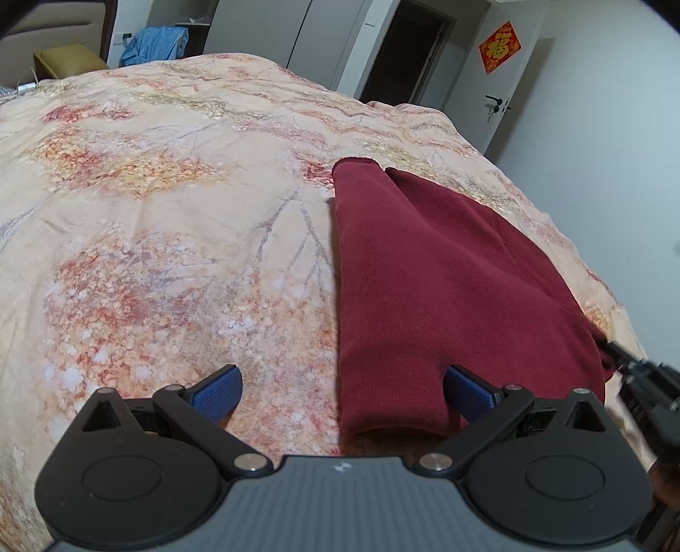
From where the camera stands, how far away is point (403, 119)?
112.9cm

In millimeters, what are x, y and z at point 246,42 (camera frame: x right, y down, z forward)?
(-833, -2138, 1952)

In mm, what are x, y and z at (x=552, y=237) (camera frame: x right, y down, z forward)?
(394, -108, 500)

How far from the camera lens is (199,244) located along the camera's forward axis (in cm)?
19.4

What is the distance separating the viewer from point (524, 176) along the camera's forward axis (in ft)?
6.381

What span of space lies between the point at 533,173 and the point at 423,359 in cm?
234.5

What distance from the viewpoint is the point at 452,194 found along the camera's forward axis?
0.281 m

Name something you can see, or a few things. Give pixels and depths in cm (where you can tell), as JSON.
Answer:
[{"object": "blue cloth", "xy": [155, 45]}, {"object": "floral bedspread", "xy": [170, 212], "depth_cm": 20.6}, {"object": "dark red garment", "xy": [425, 276], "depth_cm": 15.8}, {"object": "yellow cushion", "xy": [68, 60]}]

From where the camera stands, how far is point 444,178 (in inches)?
20.92

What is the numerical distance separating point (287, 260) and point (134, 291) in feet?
0.350

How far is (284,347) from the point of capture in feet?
0.521

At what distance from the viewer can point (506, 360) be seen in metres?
0.153

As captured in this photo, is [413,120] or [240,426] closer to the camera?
[240,426]

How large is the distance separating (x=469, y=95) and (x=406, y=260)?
269.7 centimetres

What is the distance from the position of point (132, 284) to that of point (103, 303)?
0.071 feet

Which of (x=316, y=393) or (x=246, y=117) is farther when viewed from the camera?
(x=246, y=117)

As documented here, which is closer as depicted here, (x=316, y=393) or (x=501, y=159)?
(x=316, y=393)

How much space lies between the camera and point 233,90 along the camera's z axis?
0.680 meters
